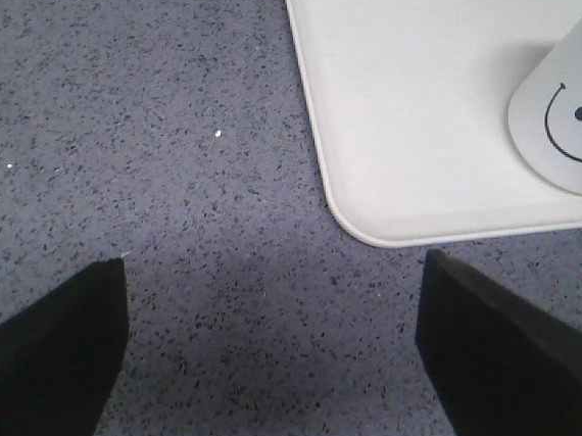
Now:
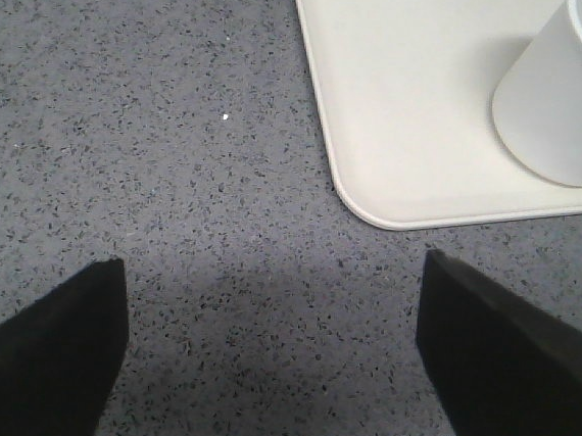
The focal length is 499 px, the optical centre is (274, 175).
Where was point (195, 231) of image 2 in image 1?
[189, 250]
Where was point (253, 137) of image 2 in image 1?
[247, 154]
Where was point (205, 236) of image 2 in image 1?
[199, 255]
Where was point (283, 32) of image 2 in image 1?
[275, 45]
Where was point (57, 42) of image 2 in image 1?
[48, 58]
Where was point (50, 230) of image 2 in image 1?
[45, 251]
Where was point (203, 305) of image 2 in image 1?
[198, 325]
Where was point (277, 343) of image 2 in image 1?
[271, 361]
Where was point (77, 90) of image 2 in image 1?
[69, 108]
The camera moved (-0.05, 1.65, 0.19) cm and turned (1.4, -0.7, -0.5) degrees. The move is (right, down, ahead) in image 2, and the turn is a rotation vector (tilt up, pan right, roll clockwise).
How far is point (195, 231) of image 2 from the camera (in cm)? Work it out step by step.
Same point in image 1: (189, 250)
Lens distortion: small
Corrected for the turn = (189, 250) rotated by (-1.4, 0.7, 0.5) degrees = (194, 262)
Parallax in y = 262 - 231 = 31 px
Pixels from centre = 262 - 175 = 87 px
Depth = (focal length * move down - pixels from centre * move ahead) / parallax = (499 * 1.65 - 87 * 0.19) / 31 = (823.35 - 16.53) / 31 = 806.82 / 31 = 26.0 cm
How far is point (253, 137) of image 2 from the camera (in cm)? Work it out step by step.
Same point in image 1: (247, 154)
Lens distortion: small
Corrected for the turn = (247, 154) rotated by (-1.4, 0.7, 0.5) degrees = (253, 166)
Parallax in y = 166 - 137 = 29 px
Pixels from centre = 166 - 175 = -9 px
Depth = (focal length * move down - pixels from centre * move ahead) / parallax = (499 * 1.65 - (-9) * 0.19) / 29 = (823.35 - (-1.71)) / 29 = 825.06 / 29 = 28.5 cm
